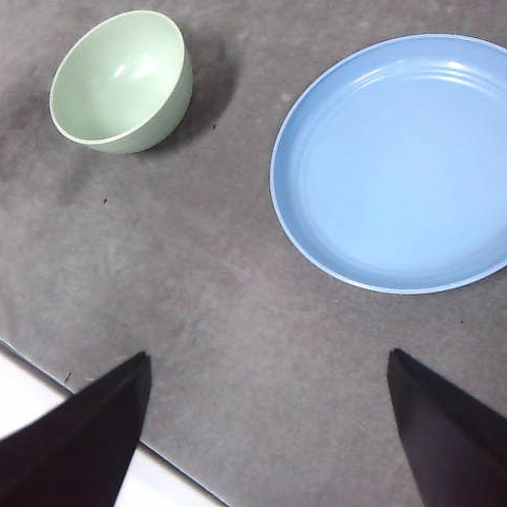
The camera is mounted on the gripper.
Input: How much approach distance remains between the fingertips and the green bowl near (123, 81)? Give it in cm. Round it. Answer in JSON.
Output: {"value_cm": 40}
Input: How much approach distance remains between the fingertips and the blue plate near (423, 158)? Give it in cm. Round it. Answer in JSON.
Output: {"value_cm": 25}
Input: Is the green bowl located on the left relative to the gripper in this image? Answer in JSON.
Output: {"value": true}
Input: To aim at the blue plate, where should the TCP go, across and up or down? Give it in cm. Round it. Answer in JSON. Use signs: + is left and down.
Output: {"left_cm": -11, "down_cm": -1}
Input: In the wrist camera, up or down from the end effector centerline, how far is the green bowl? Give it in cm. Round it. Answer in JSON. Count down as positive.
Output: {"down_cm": -6}
